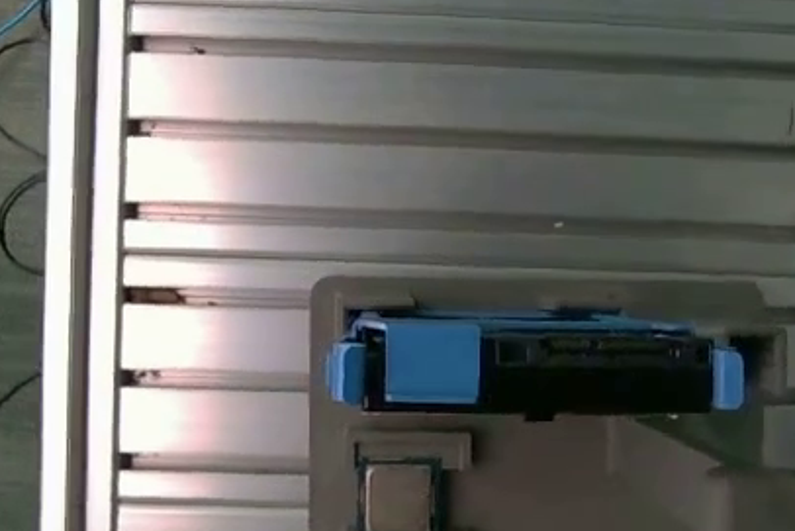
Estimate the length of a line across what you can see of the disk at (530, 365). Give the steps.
Real size ≈ 11.5 cm
Endpoints: (324, 364), (743, 367)
Size in the image = √((743 - 324)² + (367 - 364)²) = 419 px
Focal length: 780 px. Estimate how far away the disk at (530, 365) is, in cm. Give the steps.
Distance from the camera = focal length · real size / size in the image = 780 · 11.5 / 419 = 21.4 cm
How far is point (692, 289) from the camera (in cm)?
37.4
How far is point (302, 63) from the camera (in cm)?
37.3
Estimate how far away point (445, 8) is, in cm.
37.5
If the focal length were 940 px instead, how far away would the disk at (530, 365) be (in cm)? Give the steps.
Distance from the camera = focal length · real size / size in the image = 940 · 11.5 / 419 = 25.8 cm
